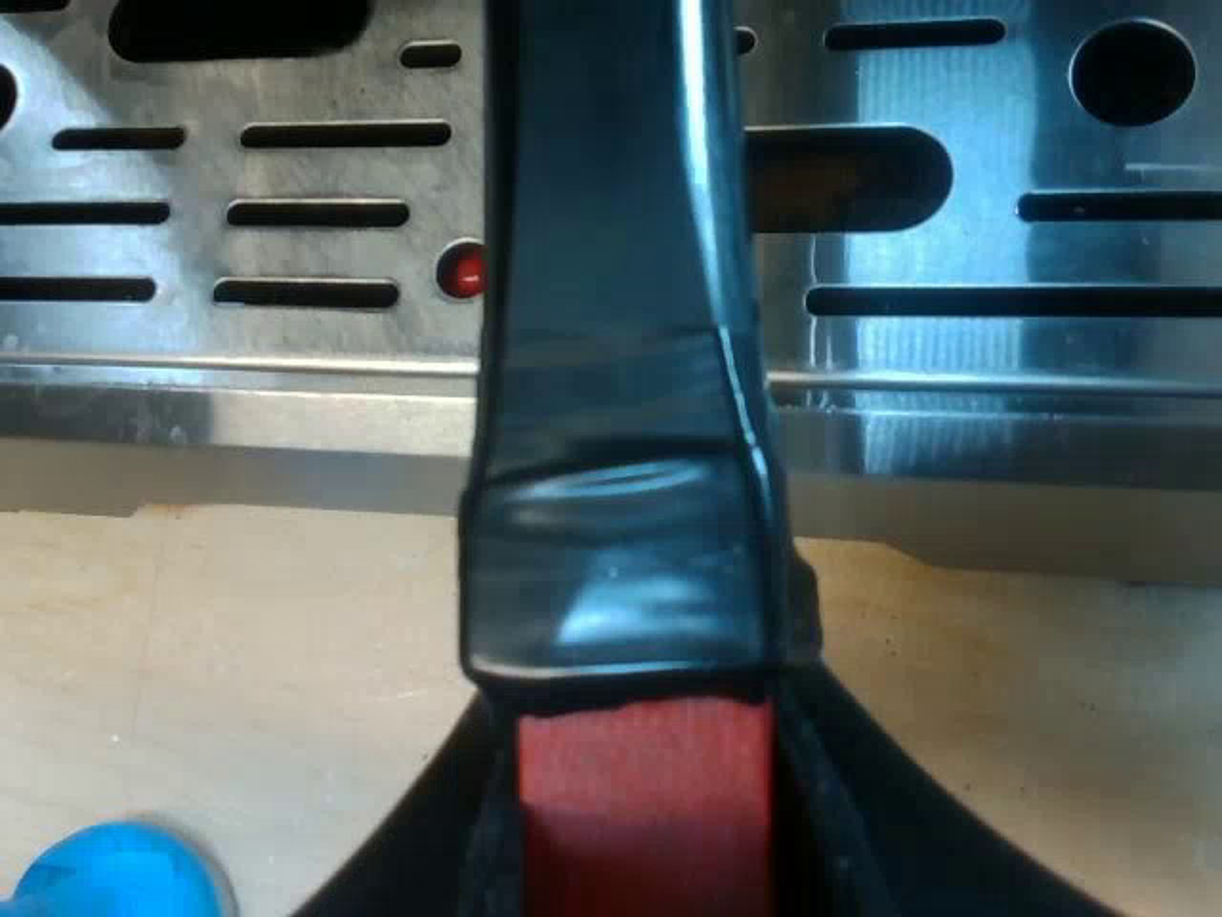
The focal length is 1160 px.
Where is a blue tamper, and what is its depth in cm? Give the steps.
Location: (115, 868)
Opposite edges: (27, 867), (224, 867)
Size in pixels = 224 - 27 = 197 px
Real size ~ 4.0 cm
Distance from the camera = focal length * real size / size in pixels = 1160 * 4.0 / 197 = 23.6 cm
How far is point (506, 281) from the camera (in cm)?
10.0
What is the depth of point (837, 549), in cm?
23.9
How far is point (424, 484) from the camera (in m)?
0.22
